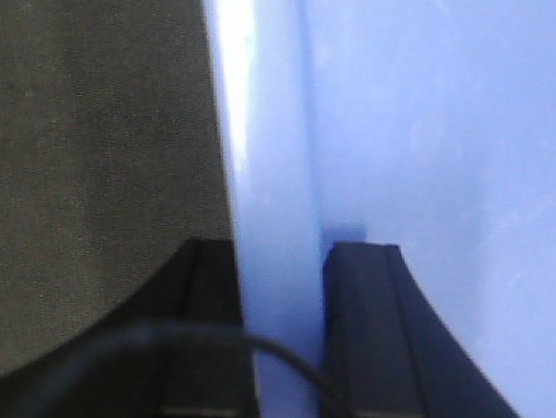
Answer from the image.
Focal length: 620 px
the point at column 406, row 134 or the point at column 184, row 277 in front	The point at column 184, row 277.
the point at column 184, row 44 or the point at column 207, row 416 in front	The point at column 207, row 416.
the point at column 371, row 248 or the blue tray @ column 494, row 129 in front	The point at column 371, row 248.
